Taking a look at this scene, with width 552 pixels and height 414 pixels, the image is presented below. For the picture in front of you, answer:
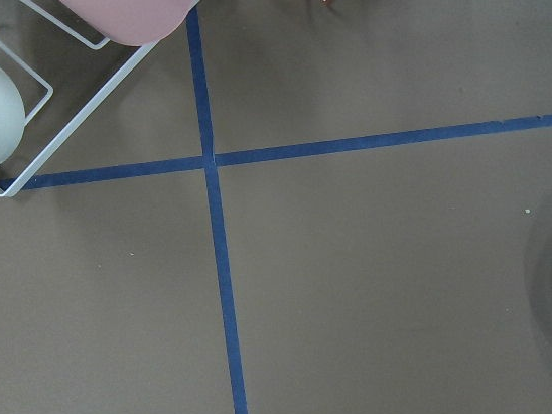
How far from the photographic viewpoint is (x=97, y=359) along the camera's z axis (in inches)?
14.11

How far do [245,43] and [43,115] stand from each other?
0.162m

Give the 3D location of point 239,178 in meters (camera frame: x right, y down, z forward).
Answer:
(-0.028, -0.022, 0.362)

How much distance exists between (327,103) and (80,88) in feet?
0.620

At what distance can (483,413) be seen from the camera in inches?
14.79

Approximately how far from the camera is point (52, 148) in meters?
0.352

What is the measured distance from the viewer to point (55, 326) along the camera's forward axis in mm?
356

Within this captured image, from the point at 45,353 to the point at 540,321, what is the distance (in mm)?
387

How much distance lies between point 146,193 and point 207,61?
0.366ft

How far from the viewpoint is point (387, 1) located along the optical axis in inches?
14.41

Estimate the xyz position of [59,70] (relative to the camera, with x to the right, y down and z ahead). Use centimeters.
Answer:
(-16.3, -10.3, 35.2)

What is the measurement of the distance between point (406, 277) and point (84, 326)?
25.1 cm

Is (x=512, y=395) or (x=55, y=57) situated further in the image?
(x=512, y=395)

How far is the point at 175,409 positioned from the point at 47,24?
12.13 inches

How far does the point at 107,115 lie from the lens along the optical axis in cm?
35.6

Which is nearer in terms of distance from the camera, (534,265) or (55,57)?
(55,57)

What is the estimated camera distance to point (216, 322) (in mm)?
363

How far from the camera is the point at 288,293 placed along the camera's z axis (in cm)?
36.5

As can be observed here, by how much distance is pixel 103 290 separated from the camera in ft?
1.174

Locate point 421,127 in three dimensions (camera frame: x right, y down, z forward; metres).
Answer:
(0.115, -0.063, 0.369)
